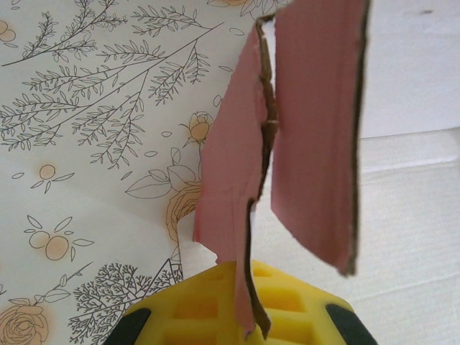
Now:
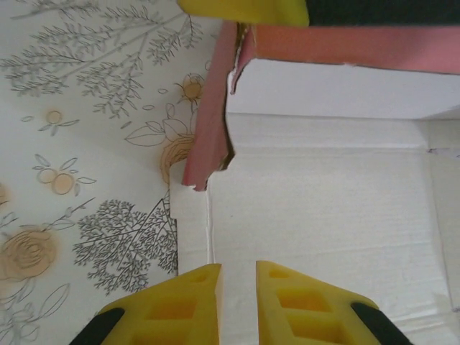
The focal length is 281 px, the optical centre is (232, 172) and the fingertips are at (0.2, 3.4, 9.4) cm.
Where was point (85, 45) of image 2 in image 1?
[80, 89]
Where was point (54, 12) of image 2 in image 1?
[47, 55]
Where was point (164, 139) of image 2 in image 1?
[170, 189]
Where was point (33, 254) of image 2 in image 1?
[23, 333]
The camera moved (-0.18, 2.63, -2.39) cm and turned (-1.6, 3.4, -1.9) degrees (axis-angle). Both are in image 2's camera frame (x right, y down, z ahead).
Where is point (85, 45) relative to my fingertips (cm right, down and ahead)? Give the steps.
Match in image 1: (80, 89)
Lens distortion: small
Without the rotation = (80, 89) rotated by (1.6, -3.4, 1.9) degrees = (59, 72)
Disparity in y = 72 - 45 = 27 px
Pixels from centre = 72 - 172 = -100 px
Depth = (focal length * move down - pixels from centre * move ahead) / disparity = (281 * 2.63 - (-100) * (-2.39)) / 27 = (739.03 - 239) / 27 = 500.03 / 27 = 18.5 cm
Right of the camera ~ -9.8 cm
Down from the camera ~ -8.5 cm
Offset = (right, down, depth) - fingertips = (-9.8, -8.5, 18.5) - (0.2, 3.4, 9.4) = (-10.0, -11.9, 9.1) cm
Between the fingers? no
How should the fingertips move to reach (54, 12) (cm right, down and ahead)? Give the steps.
Match in image 1: (47, 55)
Lens distortion: small
Without the rotation = (47, 55) rotated by (1.6, -3.4, 1.9) degrees = (24, 34)
Disparity in x = 24 - 54 = -30 px
Pixels from centre = 24 - 232 = -208 px
Depth = (focal length * move right - pixels from centre * move ahead) / disparity = (281 * (-0.18) - (-208) * (-2.39)) / (-30) = (-50.58 - 497.12) / (-30) = -547.7 / (-30) = 18.3 cm
Right of the camera ~ -11.8 cm
Down from the camera ~ -10.6 cm
Offset = (right, down, depth) - fingertips = (-11.8, -10.6, 18.3) - (0.2, 3.4, 9.4) = (-12.0, -14.0, 8.9) cm
Between the fingers? no
